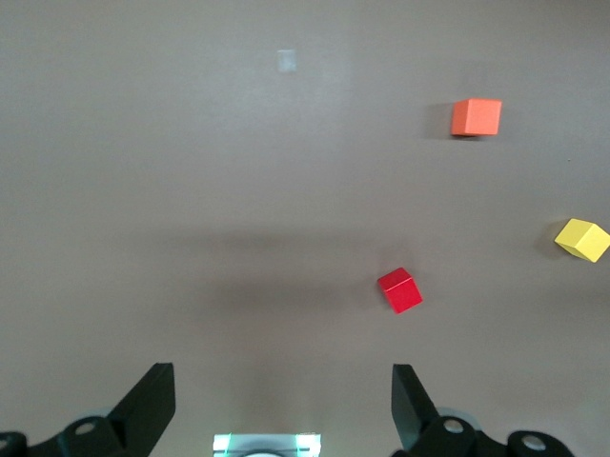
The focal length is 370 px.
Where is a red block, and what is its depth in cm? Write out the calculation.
Location: (398, 286)
Edges: (391, 272), (410, 308)
Size in pixels = √((410 - 391)² + (308 - 272)²) = 41 px
Actual size ≈ 6.5 cm
Distance from the camera = focal length × actual size / size in pixels = 370 × 6.5 / 41 = 58.7 cm
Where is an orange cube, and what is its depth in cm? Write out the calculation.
Location: (475, 114)
Edges: (453, 116), (499, 118)
Size in pixels = √((499 - 453)² + (118 - 116)²) = 46 px
Actual size ≈ 6.4 cm
Distance from the camera = focal length × actual size / size in pixels = 370 × 6.4 / 46 = 51.5 cm
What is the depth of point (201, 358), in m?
0.629
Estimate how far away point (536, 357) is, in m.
0.689
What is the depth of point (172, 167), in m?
0.552
